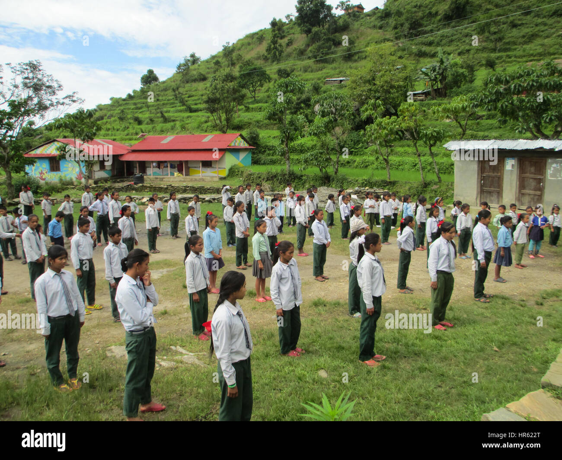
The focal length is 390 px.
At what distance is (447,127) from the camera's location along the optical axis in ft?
95.3

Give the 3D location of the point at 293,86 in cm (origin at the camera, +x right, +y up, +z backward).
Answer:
(76, 883, -2398)

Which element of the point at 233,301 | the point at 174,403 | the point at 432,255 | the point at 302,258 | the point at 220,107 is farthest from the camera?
the point at 220,107

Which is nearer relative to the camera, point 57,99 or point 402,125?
point 402,125

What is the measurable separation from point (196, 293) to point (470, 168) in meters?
15.7

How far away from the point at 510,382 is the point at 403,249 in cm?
384

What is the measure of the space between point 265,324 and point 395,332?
2228 millimetres

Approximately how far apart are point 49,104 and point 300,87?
804 inches

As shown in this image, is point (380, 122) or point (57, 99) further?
point (57, 99)

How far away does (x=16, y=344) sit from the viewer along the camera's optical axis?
6309mm

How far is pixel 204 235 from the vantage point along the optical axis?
8.29 metres

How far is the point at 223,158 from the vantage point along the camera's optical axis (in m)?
30.1

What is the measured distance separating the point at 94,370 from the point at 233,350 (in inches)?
103

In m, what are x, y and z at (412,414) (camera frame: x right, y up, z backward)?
(1.40, -1.97, -4.16)

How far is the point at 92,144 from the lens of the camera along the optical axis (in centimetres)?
3050

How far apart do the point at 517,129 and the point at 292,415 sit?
18.2 m

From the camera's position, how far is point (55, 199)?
79.6ft

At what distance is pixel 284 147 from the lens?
25.1m

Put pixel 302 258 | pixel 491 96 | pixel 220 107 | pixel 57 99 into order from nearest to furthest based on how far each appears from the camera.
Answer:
pixel 302 258 → pixel 491 96 → pixel 57 99 → pixel 220 107

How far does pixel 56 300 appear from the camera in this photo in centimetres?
456

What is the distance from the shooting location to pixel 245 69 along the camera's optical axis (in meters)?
53.0

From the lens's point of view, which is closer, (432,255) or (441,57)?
(432,255)
